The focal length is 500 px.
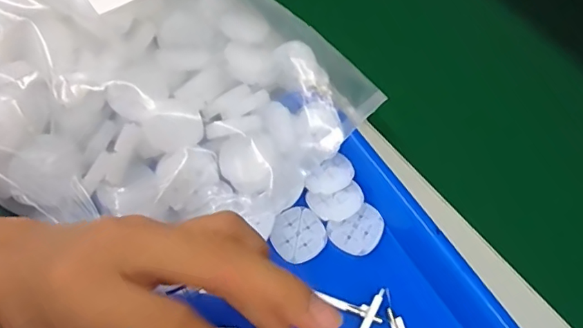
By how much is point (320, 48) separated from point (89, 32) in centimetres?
15.7

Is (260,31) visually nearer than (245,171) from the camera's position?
No

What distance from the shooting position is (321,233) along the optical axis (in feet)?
1.11

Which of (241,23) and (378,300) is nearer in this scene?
(378,300)

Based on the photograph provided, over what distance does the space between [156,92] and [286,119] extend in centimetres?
8.6

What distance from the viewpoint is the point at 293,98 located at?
1.166 ft

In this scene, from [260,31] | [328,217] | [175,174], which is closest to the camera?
[175,174]

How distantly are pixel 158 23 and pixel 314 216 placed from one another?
0.17 meters

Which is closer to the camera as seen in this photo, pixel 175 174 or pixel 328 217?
pixel 175 174

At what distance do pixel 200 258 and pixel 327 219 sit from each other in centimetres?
16.4

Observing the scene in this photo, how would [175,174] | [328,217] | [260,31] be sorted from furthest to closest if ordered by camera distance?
[260,31] > [328,217] > [175,174]

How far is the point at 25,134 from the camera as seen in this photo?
0.958 feet

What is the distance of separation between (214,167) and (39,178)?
0.336 feet

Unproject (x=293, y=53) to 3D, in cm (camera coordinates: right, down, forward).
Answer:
(0.2, -7.8, 35.5)

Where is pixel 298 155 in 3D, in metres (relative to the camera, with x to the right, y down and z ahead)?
(0.004, -0.006, 0.335)

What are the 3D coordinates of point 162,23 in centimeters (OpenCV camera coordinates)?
(-8.8, -9.6, 34.5)

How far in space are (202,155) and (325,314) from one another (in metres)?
0.15

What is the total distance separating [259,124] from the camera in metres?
0.33

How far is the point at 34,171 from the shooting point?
295 mm

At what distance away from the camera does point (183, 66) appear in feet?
1.09

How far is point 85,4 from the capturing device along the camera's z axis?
0.30 m

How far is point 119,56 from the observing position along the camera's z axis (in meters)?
0.32

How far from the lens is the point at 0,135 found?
0.28m
